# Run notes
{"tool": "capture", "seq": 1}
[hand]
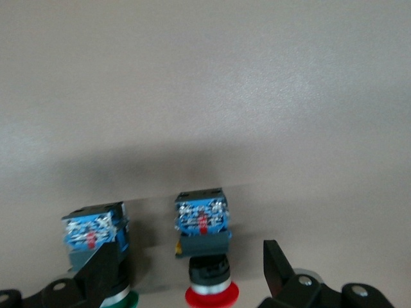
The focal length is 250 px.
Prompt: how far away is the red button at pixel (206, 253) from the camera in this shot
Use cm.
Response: 16.9

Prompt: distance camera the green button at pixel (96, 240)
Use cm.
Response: 16.8

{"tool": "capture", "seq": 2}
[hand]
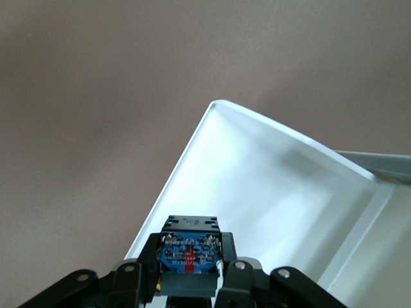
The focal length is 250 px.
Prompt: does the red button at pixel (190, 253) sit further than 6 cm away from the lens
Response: Yes.

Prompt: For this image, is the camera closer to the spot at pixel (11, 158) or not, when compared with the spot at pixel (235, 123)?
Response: No.

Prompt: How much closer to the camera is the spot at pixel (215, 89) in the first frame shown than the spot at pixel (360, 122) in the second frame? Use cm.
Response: 19.6

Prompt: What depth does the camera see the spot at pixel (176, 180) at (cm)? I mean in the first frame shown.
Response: 19.1

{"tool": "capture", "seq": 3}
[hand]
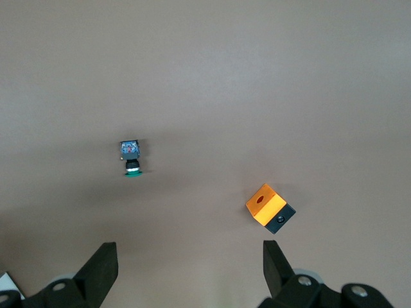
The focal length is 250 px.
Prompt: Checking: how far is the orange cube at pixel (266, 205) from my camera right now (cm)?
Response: 53.1

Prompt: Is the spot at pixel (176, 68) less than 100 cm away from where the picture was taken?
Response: Yes.

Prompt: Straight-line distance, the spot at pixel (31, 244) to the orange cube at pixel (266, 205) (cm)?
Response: 55.4

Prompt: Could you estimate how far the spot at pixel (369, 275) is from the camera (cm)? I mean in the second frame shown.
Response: 16.8

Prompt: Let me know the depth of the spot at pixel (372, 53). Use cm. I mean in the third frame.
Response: 55.8

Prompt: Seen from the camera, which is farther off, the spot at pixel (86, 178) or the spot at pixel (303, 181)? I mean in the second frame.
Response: spot at pixel (86, 178)

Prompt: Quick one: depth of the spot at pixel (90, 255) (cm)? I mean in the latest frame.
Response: 59.9

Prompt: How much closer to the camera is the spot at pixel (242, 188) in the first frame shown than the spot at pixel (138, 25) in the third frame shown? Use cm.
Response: 31.4

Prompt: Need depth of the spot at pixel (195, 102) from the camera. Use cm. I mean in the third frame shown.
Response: 54.7

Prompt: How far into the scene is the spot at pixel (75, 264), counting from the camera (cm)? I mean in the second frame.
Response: 39.1

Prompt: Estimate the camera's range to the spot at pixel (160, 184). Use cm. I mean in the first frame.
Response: 19.2

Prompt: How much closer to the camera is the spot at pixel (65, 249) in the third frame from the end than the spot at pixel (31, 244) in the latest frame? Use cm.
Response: 38.1

